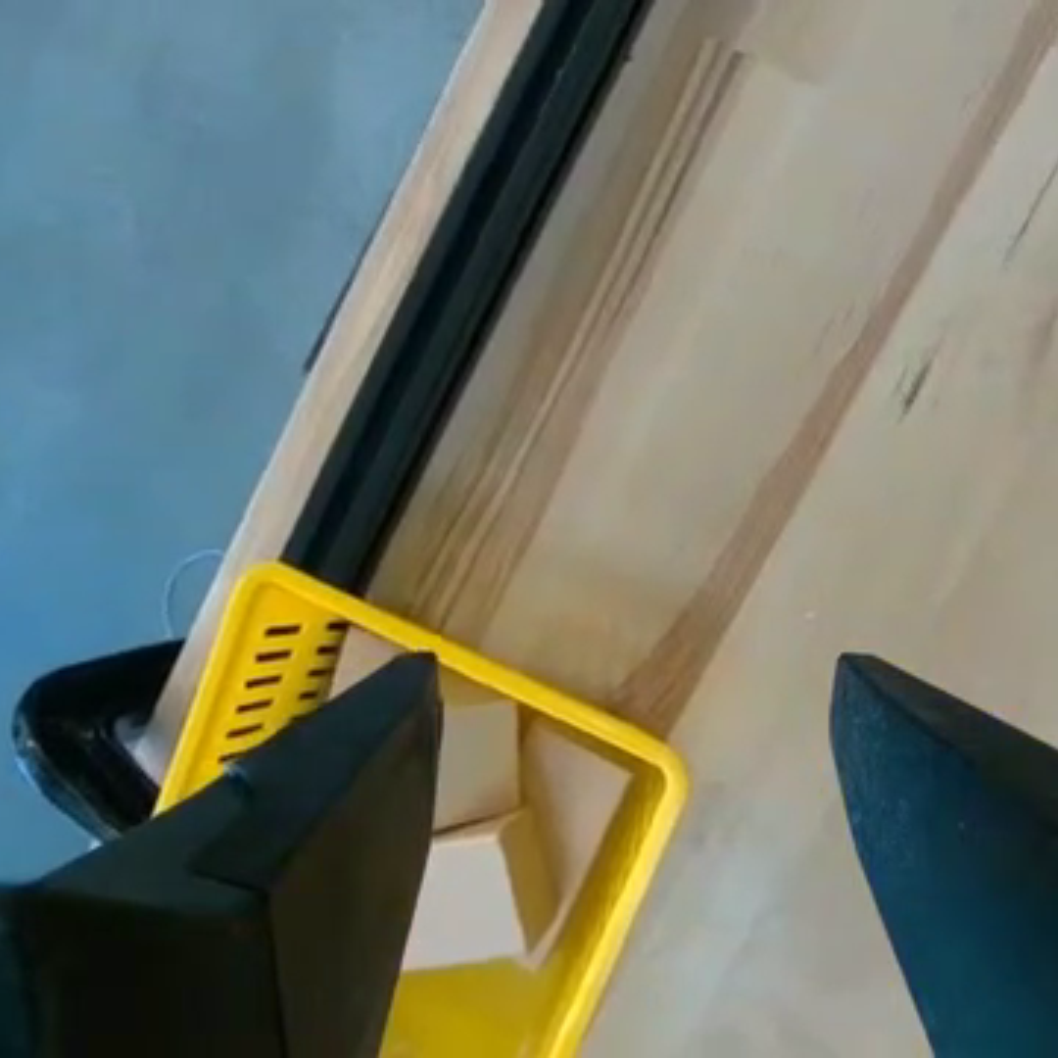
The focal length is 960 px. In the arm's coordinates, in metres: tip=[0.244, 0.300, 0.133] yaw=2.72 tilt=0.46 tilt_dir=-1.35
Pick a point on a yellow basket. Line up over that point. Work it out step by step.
Yellow basket: at (495, 1009)
Going straight down, the gripper lands at: (767, 618)
Gap right in the image ≈ -0.075 m
Gap up in the image ≈ -0.111 m
Image right, in the arm's axes = (cos(yaw), sin(yaw)) = (cos(2.72), sin(2.72)) = (-0.912, 0.409)
Image up, in the arm's axes = (-sin(yaw), cos(yaw)) = (-0.409, -0.912)
Move = gap right × image right + gap up × image up = -0.075 × (-0.912, 0.409) + (-0.111) × (-0.409, -0.912) = (0.114, 0.071) m
Target = tip + move = (0.244, 0.300) + (0.114, 0.071) = (0.358, 0.371) m
Distance to move = √(0.114² + 0.071²) = 0.134 m
Lined up already (within 0.02 m)? 0.134 ≥ 0.02, so no
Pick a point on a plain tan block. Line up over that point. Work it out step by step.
Plain tan block: at (489, 900)
Going straight down, the gripper lands at: (767, 618)
Gap right in the image ≈ -0.061 m
Gap up in the image ≈ -0.065 m
Image right, in the arm's axes = (cos(yaw), sin(yaw)) = (cos(2.72), sin(2.72)) = (-0.912, 0.409)
Image up, in the arm's axes = (-sin(yaw), cos(yaw)) = (-0.409, -0.912)
Move = gap right × image right + gap up × image up = -0.061 × (-0.912, 0.409) + (-0.065) × (-0.409, -0.912) = (0.082, 0.034) m
Target = tip + move = (0.244, 0.300) + (0.082, 0.034) = (0.326, 0.334) m
Distance to move = √(0.082² + 0.034²) = 0.089 m
Lined up already (within 0.02 m)? 0.089 ≥ 0.02, so no
